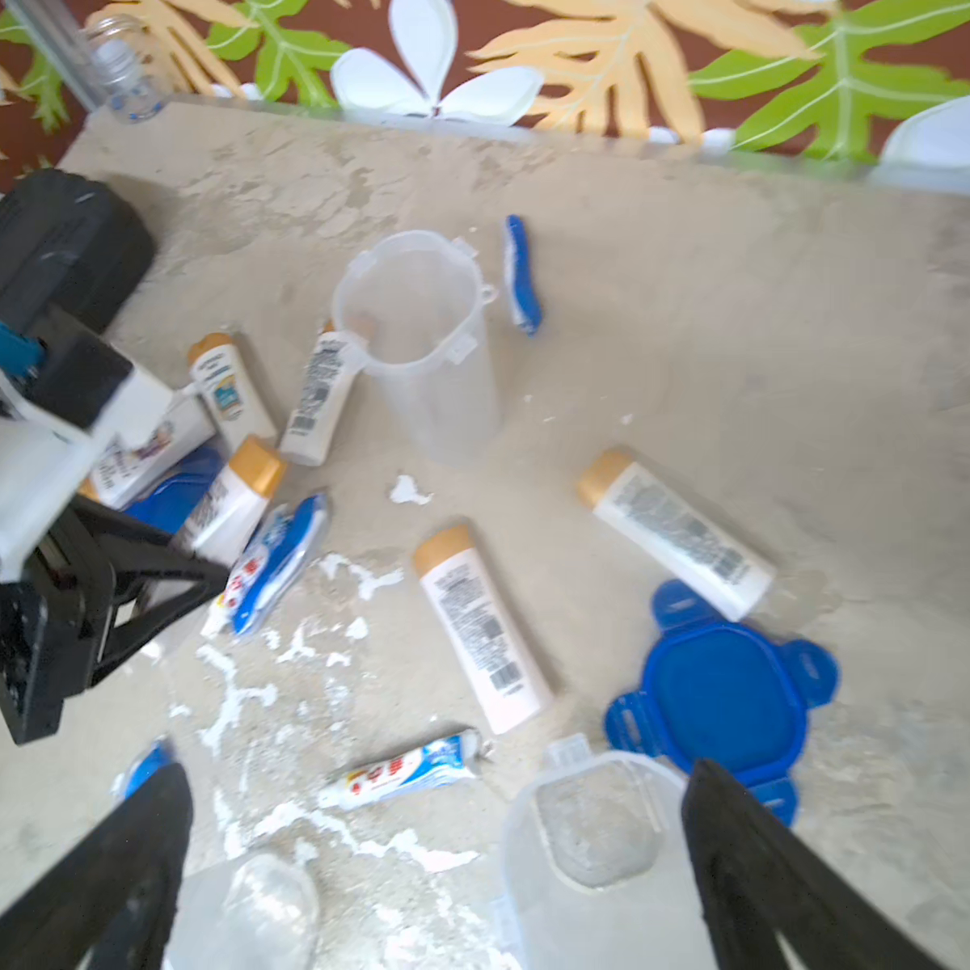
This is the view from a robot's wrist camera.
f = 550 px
What's the spacing between the jaw tips and the cup at (593, 820)? Round it.
Answer: Approx. 0.27 m.
